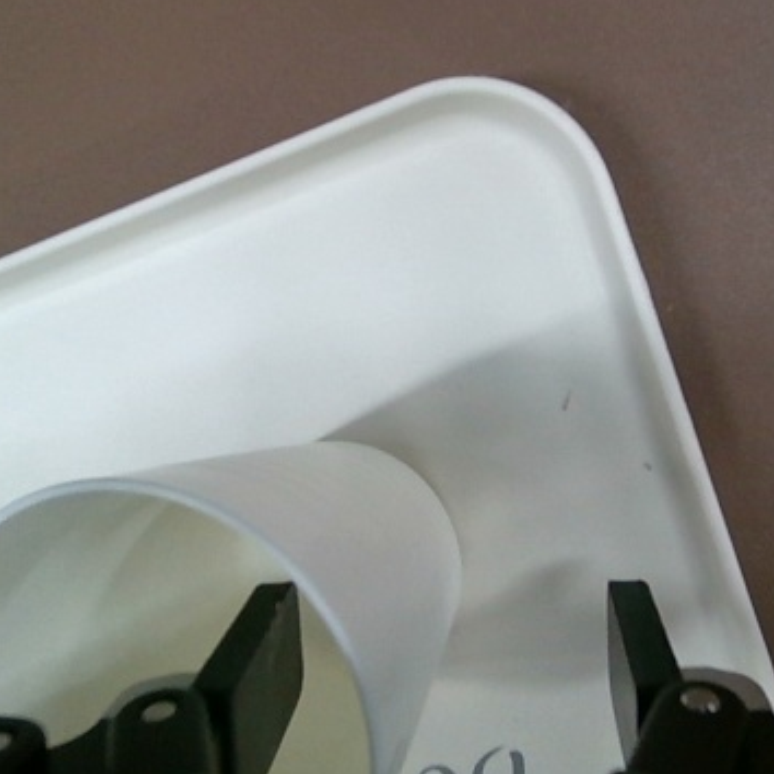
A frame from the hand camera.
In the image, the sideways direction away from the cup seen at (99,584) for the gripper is right.
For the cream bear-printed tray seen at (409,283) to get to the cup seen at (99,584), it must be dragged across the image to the left.
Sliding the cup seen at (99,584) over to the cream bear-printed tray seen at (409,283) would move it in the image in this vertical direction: up.
